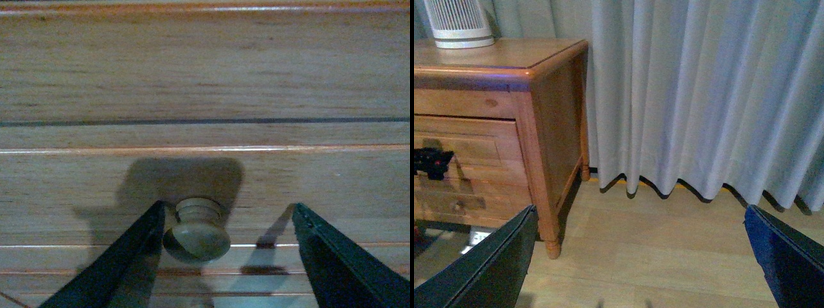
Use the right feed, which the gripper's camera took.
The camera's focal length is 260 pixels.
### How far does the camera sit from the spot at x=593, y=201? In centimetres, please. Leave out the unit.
91.7

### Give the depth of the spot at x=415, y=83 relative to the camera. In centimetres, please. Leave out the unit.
44.0

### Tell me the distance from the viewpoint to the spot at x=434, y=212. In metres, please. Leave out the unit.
0.617

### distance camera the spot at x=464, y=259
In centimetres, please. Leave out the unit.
7.0

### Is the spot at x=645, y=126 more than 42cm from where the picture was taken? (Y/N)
Y

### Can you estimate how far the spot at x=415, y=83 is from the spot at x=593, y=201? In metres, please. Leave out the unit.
0.617

